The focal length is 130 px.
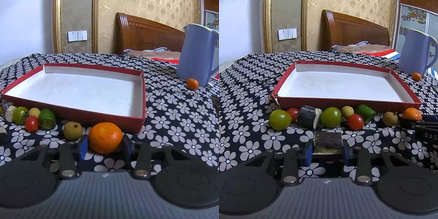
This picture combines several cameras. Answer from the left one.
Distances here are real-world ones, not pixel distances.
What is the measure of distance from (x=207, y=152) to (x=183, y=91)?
0.704 ft

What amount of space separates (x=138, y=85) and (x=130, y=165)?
0.722ft

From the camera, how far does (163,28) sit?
133.4cm

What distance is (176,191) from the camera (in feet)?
0.13

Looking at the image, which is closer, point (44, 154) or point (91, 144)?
point (44, 154)

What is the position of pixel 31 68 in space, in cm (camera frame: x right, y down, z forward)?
(-35.1, -18.6, 47.0)

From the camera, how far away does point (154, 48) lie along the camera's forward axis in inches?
53.55

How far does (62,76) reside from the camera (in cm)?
35.8

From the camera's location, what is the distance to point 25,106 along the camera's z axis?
21.1 centimetres

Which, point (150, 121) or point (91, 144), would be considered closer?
point (91, 144)

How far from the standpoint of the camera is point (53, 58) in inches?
22.20

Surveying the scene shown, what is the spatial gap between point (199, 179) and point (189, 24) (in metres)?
0.52

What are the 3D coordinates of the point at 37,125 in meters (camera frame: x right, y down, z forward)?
(-0.116, 0.026, 0.179)

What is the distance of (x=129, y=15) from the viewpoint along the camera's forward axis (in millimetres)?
1055

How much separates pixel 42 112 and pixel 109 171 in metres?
0.14

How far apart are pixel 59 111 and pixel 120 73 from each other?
20.2 centimetres

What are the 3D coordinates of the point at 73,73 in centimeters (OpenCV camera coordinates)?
(-11.1, -11.1, 36.0)

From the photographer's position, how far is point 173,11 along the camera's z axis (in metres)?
1.32

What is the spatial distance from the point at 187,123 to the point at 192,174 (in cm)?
19.9

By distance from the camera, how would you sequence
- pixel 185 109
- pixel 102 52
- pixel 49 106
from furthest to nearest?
pixel 102 52, pixel 185 109, pixel 49 106

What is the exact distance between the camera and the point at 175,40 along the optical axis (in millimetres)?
1516

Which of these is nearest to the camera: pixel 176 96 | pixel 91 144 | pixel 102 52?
pixel 91 144

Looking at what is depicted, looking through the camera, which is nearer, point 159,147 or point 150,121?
point 159,147
